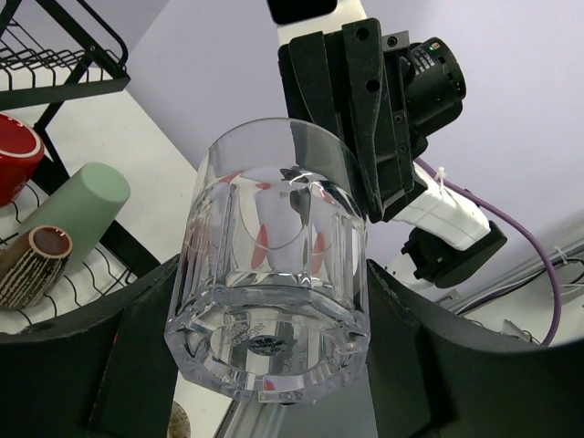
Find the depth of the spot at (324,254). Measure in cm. 11.5 centimeters
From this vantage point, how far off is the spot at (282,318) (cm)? 10.3 centimeters
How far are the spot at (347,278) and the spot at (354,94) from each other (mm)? 112 millimeters
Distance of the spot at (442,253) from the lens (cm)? 51.0 centimeters
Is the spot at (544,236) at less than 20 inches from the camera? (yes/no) no
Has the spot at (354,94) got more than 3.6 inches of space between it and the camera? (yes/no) yes
